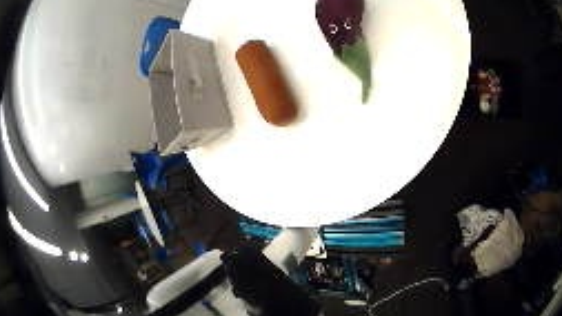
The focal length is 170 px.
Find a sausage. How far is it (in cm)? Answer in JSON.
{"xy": [267, 81], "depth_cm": 31.5}
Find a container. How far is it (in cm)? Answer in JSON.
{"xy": [189, 92], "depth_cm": 36.9}
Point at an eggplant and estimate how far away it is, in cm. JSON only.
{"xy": [343, 27], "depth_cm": 24.6}
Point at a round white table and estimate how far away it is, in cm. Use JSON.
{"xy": [320, 185], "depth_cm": 36.9}
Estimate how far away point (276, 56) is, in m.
0.378
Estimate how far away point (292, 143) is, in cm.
38.9
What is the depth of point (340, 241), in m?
0.432
